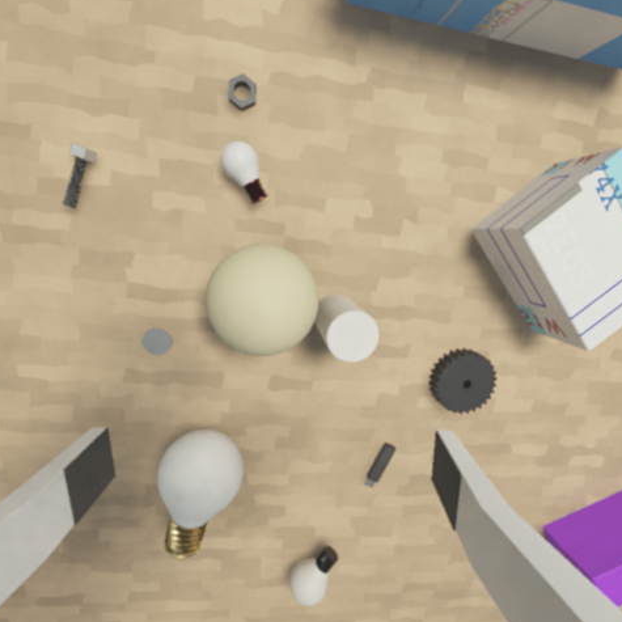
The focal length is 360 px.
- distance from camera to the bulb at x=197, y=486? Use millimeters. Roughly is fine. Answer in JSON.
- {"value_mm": 218}
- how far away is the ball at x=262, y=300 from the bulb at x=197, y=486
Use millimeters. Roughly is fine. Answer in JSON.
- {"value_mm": 123}
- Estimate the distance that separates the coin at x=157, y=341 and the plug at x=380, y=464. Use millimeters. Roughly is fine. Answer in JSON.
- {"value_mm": 191}
